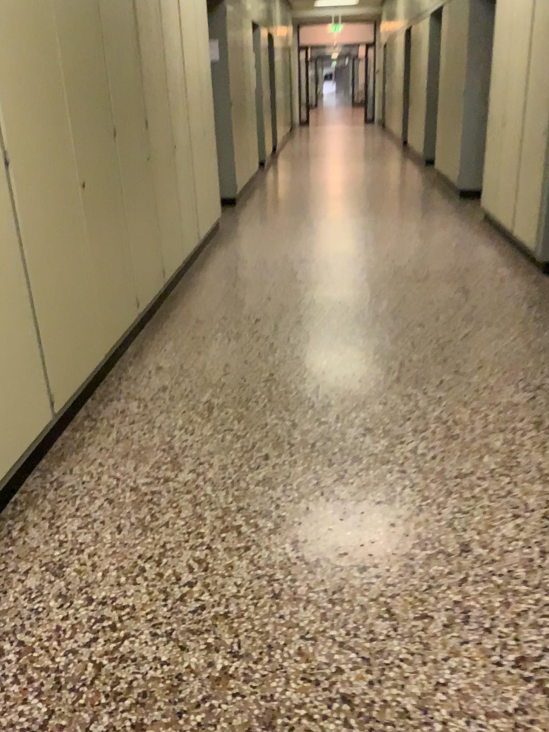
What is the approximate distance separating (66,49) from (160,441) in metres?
1.71

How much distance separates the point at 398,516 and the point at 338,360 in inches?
56.0

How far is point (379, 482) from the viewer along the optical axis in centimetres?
246

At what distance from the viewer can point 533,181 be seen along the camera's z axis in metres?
4.71

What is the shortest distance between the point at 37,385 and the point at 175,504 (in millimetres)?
716

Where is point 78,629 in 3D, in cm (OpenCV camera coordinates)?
(-53, 72, 184)

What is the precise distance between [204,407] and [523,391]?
1.49 m

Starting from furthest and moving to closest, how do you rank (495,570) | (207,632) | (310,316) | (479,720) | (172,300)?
(172,300)
(310,316)
(495,570)
(207,632)
(479,720)

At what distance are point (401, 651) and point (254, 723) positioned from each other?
1.38ft

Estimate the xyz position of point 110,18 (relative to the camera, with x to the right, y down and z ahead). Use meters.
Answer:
(-0.85, -1.80, 3.44)

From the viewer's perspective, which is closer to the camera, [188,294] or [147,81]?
[147,81]

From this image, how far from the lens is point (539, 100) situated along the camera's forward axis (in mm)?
4562

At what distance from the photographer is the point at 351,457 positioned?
2.64 m

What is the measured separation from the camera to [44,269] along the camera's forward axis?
260 cm

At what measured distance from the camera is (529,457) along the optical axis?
2559 millimetres

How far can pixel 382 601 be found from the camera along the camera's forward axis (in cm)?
189

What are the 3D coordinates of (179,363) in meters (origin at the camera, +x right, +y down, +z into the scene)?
(-0.52, -0.01, 3.61)

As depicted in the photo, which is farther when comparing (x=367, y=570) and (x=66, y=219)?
(x=66, y=219)

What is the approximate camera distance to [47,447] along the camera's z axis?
2.75 m

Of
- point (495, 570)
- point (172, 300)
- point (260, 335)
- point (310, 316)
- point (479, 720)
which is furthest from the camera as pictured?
point (172, 300)

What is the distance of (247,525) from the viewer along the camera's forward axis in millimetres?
2247

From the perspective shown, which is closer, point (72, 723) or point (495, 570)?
point (72, 723)

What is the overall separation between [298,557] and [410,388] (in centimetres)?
135
